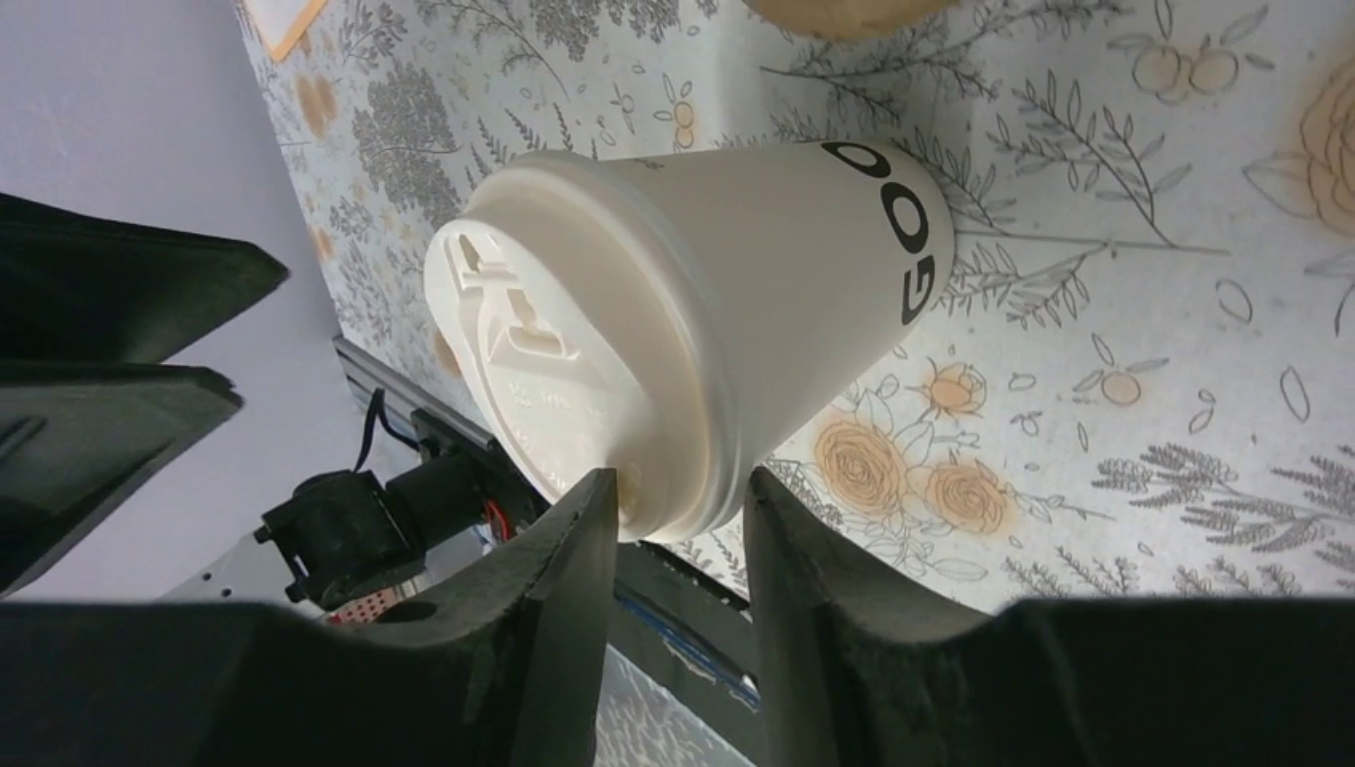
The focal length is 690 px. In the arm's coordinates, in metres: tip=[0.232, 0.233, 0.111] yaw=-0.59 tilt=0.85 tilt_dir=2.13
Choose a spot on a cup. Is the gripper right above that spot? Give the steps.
Cup: at (670, 294)
Going straight down, the gripper lands at: (935, 319)
Offset right in the picture ≈ 0.004 m
Offset up in the picture ≈ 0.046 m
Picture right, in the arm's axes = (cos(yaw), sin(yaw)) = (cos(-0.59), sin(-0.59)) = (0.831, -0.556)
Picture up, in the arm's axes = (-sin(yaw), cos(yaw)) = (0.556, 0.831)
Move = offset right × picture right + offset up × picture up = 0.004 × (0.831, -0.556) + 0.046 × (0.556, 0.831) = (0.029, 0.036) m
New position = tip + move = (0.232, 0.233) + (0.029, 0.036) = (0.261, 0.269) m
Length of the move = √(0.029² + 0.036²) = 0.046 m
Lined up (within 0.02 m)? 0.046 ≥ 0.02, so no
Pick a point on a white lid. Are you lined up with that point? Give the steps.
White lid: at (585, 395)
Going straight down, the gripper lands at: (935, 319)
Offset right in the picture ≈ -0.011 m
Offset up in the picture ≈ 0.022 m (measured parallel to the ground, though from here the point appears below the landing spot)
Picture right, in the arm's axes = (cos(yaw), sin(yaw)) = (cos(-0.59), sin(-0.59)) = (0.831, -0.556)
Picture up, in the arm's axes = (-sin(yaw), cos(yaw)) = (0.556, 0.831)
Move = offset right × picture right + offset up × picture up = -0.011 × (0.831, -0.556) + 0.022 × (0.556, 0.831) = (0.003, 0.024) m
New position = tip + move = (0.232, 0.233) + (0.003, 0.024) = (0.235, 0.257) m
Length of the move = √(0.003² + 0.024²) = 0.024 m
Lined up (within 0.02 m)? 0.024 ≥ 0.02, so no
